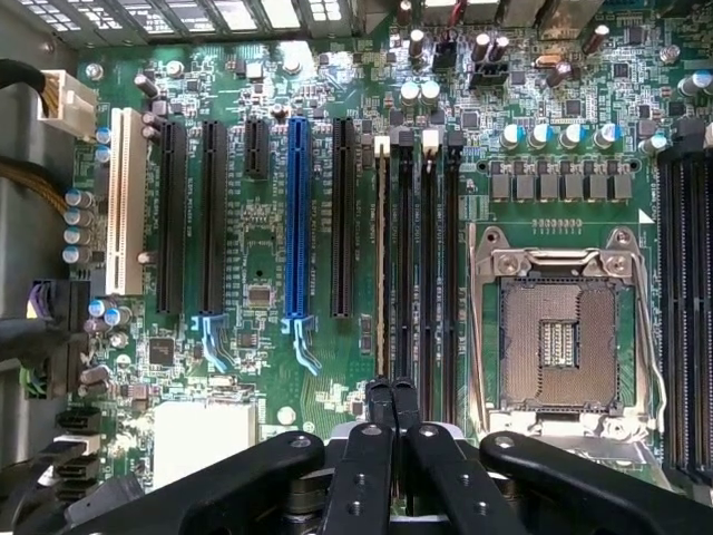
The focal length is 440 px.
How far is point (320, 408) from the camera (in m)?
0.20
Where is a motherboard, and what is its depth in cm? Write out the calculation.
Location: (421, 200)
Endpoints: (68, 245), (660, 244)
Apparent span = √((660 - 68)² + (245 - 244)²) = 592 px
True span ≈ 27.0 cm
Distance from the camera = focal length · true span / apparent span = 440 · 27.0 / 592 = 20.1 cm
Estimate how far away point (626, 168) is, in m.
0.19
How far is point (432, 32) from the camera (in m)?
0.20
